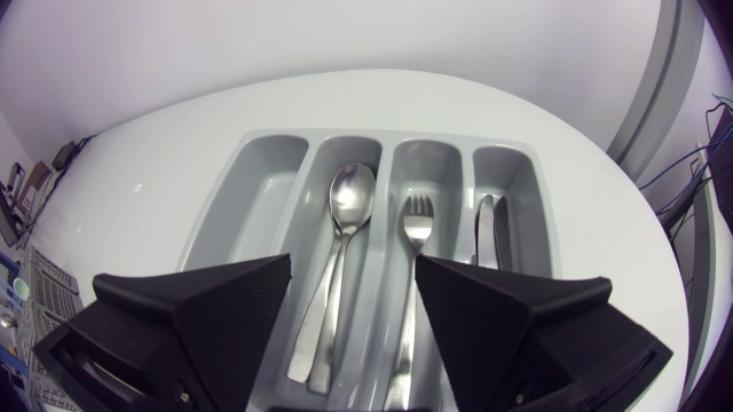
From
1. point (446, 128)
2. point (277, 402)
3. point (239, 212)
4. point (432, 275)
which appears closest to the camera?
point (432, 275)

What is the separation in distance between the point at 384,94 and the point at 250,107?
22.6cm

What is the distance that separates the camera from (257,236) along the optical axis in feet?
0.797

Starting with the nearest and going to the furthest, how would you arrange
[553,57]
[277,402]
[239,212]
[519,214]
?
1. [277,402]
2. [519,214]
3. [239,212]
4. [553,57]

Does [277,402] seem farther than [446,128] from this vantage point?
No

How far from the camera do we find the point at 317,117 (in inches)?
13.73

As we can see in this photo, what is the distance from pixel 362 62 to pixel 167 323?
1.577 feet

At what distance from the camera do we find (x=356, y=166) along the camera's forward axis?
23.0 centimetres

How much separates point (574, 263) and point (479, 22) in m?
0.388

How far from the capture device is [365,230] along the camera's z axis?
0.225m

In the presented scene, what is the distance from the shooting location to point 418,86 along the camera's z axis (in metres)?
0.368

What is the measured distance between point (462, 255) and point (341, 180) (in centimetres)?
11.9

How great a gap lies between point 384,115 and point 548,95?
0.386 meters

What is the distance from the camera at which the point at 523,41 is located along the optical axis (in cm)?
33.6

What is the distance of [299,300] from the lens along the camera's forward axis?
19.4 centimetres

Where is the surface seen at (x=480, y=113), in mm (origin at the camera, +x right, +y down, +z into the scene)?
(168, -107, 312)

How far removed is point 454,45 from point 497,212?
0.323 meters

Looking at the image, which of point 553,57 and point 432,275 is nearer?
point 432,275

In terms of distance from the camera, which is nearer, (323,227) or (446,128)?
(323,227)

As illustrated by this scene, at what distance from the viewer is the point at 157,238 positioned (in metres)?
0.261

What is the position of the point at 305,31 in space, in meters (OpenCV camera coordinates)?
(-0.090, -0.286, 0.391)

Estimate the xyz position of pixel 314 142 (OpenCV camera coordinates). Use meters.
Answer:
(-0.037, -0.045, 0.226)

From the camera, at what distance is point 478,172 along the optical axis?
0.215 m
